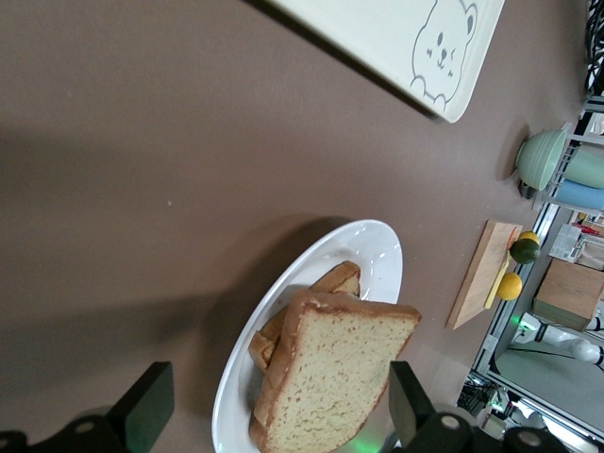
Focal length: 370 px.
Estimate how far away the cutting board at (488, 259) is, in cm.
78.3
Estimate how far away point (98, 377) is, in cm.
18.5
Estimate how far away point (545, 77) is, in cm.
65.0
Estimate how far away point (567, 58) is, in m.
0.73
